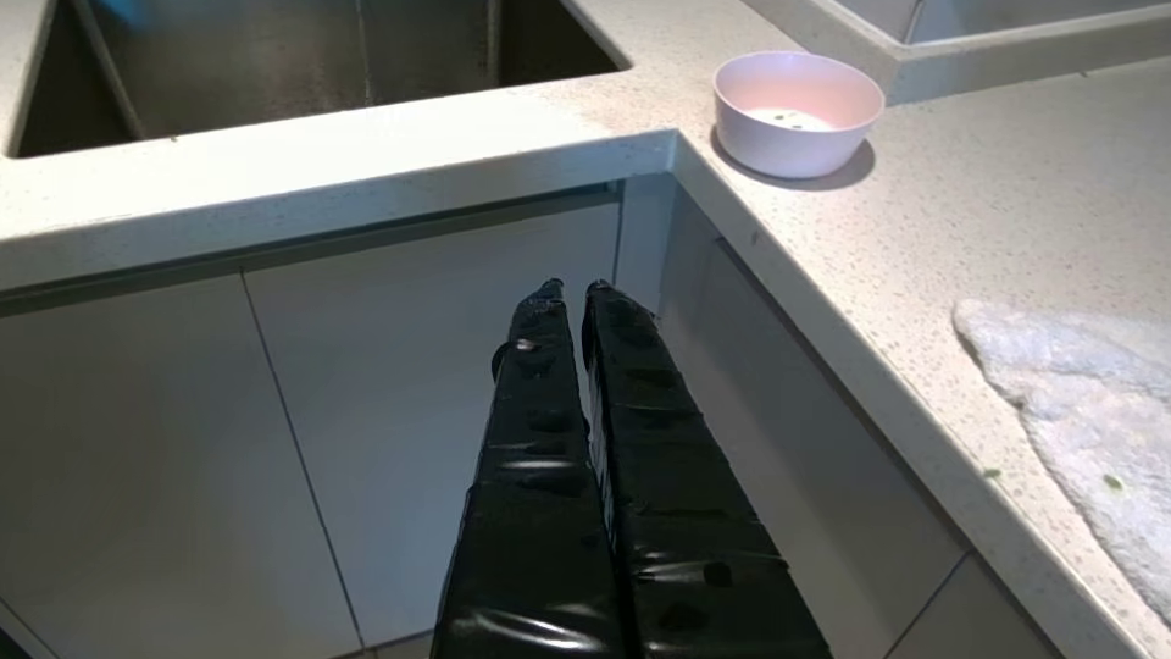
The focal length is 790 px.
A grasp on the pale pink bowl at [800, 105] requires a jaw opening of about 116 mm.
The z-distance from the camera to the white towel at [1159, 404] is 382 mm.
